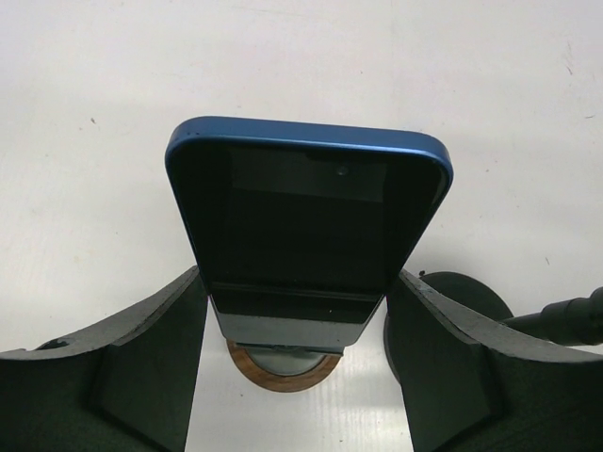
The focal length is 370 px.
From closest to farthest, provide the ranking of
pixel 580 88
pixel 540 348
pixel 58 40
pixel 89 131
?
1. pixel 540 348
2. pixel 89 131
3. pixel 58 40
4. pixel 580 88

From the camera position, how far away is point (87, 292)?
282mm

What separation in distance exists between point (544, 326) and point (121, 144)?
1.145 feet

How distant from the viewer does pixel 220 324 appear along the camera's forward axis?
185 mm

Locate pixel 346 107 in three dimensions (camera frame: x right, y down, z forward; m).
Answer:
(0.043, -0.127, 0.376)

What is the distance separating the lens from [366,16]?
43.1 cm

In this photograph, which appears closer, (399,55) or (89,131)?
(89,131)

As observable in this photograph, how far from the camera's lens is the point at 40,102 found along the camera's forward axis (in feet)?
1.117

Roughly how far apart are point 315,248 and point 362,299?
0.142 feet

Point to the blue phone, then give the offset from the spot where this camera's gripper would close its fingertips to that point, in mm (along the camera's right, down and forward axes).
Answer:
(306, 221), offset (3, -20, -42)

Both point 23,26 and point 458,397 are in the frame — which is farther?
point 23,26

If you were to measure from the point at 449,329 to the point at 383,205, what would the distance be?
0.115 ft

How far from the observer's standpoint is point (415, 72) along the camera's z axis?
1.328 ft

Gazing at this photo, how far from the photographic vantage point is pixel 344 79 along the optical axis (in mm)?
390

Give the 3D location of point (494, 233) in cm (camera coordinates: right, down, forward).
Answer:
(17.6, 0.1, 34.0)

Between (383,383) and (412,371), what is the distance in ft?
0.602

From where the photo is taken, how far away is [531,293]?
12.68 inches

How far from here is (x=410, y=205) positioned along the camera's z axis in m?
0.099
